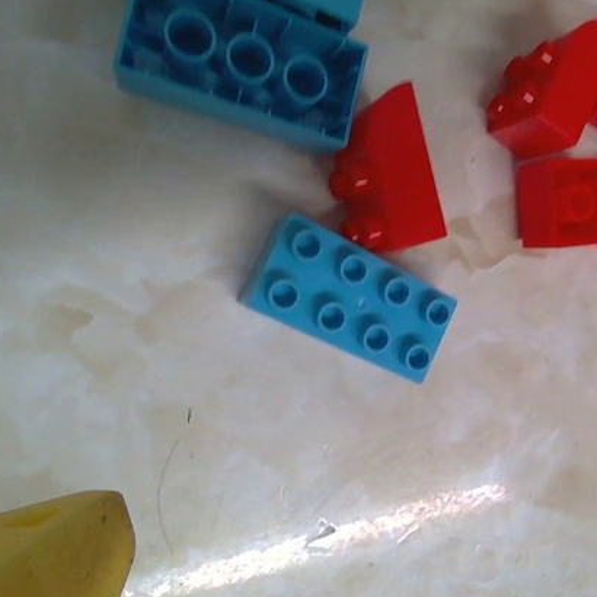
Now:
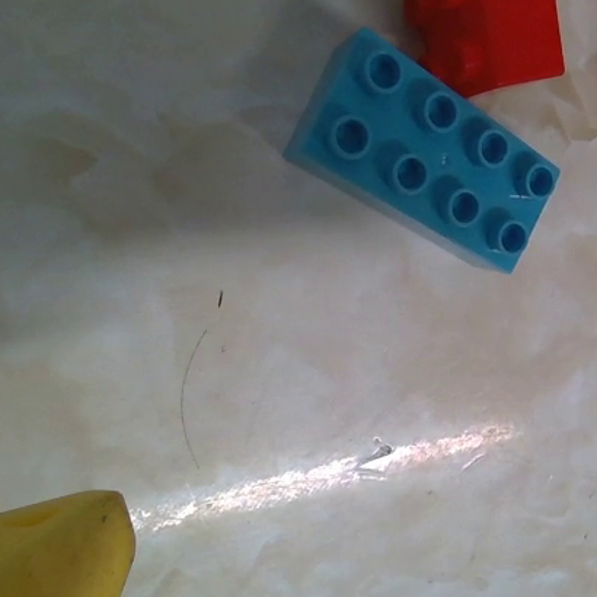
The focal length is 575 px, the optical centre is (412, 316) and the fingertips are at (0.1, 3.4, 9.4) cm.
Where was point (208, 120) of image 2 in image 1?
[179, 280]
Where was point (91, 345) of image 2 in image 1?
[85, 458]
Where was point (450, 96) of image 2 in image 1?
[361, 258]
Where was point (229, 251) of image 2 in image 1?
[195, 377]
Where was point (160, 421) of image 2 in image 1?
[140, 515]
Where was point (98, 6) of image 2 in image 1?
[95, 206]
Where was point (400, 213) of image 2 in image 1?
[328, 344]
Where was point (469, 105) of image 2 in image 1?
[379, 260]
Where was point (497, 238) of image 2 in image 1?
[405, 359]
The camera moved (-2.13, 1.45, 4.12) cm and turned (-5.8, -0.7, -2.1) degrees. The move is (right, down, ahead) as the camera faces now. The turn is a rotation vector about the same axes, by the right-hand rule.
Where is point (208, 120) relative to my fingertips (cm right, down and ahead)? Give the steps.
Same point in image 1: (179, 280)
Lens distortion: small
Without the rotation = (179, 280) rotated by (5.8, 0.7, 2.1) degrees = (187, 213)
Parallax in y = 213 − 120 = 93 px
Pixels from centre = 213 − 316 = -103 px
Depth = (focal length × move down − pixels from centre × move ahead) ÷ parallax = (575 × 1.45 − (-103) × 4.12) ÷ 93 = (833.75 − (-424.36)) ÷ 93 = 1258.11 ÷ 93 = 13.5 cm
Right of the camera = (x − centre x) × depth ÷ focal length = (208 − 412) × 13.5 ÷ 575 = -4.8 cm
Down from the camera = (y − centre y) × depth ÷ focal length = (120 − 316) × 13.5 ÷ 575 = -4.6 cm
Offset = (right, down, depth) − fingertips = (-4.8, -4.6, 13.5) − (0.1, 3.4, 9.4) = (-4.9, -8.0, 4.1) cm
Would closing now pinch that exact spot? no
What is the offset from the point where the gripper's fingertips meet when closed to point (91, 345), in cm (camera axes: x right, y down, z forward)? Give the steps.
Same point in image 1: (85, 458)
Lens distortion: small
Without the rotation = (85, 458) rotated by (5.8, 0.7, 2.1) degrees = (96, 385)
Parallax in y = 385 − 345 = 40 px
Pixels from centre = 385 − 316 = 69 px
Depth = (focal length × move down − pixels from centre × move ahead) ÷ parallax = (575 × 1.45 − 69 × 4.12) ÷ 40 = (833.75 − 284.28) ÷ 40 = 549.47 ÷ 40 = 13.7 cm
Right of the camera = (x − centre x) × depth ÷ focal length = (91 − 412) × 13.7 ÷ 575 = -7.6 cm
Down from the camera = (y − centre y) × depth ÷ focal length = (345 − 316) × 13.7 ÷ 575 = 0.7 cm
Offset = (right, down, depth) − fingertips = (-7.6, 0.7, 13.7) − (0.1, 3.4, 9.4) = (-7.7, -2.7, 4.3) cm
Would closing now pinch that exact spot? no
